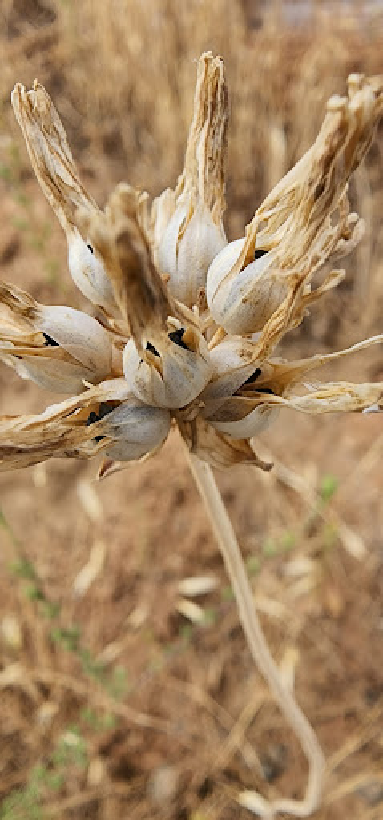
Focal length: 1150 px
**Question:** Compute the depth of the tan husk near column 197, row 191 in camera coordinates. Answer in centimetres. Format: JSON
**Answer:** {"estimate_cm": 10.5}

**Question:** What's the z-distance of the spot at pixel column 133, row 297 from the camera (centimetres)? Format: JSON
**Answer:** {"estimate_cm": 8.9}

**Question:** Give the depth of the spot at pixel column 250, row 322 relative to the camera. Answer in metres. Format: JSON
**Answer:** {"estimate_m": 0.099}

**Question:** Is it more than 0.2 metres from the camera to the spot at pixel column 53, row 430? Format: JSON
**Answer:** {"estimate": false}

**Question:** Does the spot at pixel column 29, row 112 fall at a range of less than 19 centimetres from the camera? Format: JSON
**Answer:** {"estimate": true}

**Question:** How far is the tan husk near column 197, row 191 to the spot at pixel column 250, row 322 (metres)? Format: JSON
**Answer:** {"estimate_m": 0.014}

